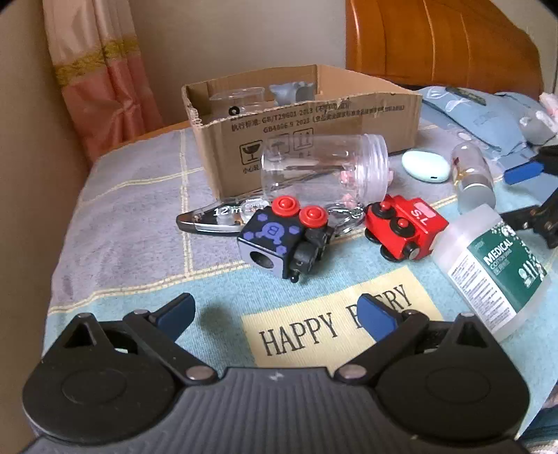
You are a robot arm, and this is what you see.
**Question:** Where in the image do you see a cardboard box, and how far from the camera (in meters)?
**Answer:** <314, 115>, 0.197 m

**Question:** From the camera's point of view, which is nearer: point <389, 85> or the white bottle located at <495, 269>?
**Answer:** the white bottle located at <495, 269>

**Question:** How much farther from the viewer is the black fidget cube located at <279, 244> than point <369, 357> (meters)?
**Answer:** approx. 0.085 m

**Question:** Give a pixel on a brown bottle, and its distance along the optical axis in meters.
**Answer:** I can't find the brown bottle in this picture.

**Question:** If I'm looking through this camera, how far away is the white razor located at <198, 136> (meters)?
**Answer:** I can't spot any white razor.

